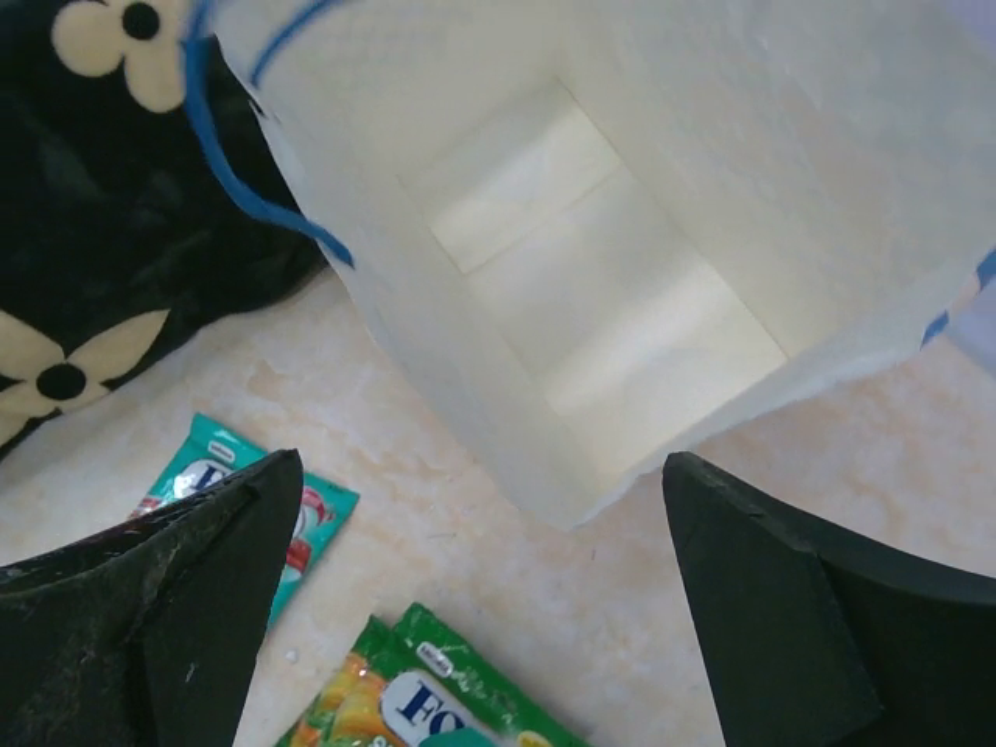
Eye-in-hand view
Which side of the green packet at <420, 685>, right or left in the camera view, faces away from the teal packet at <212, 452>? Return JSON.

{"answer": "right"}

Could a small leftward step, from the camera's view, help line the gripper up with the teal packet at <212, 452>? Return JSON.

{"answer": "yes"}

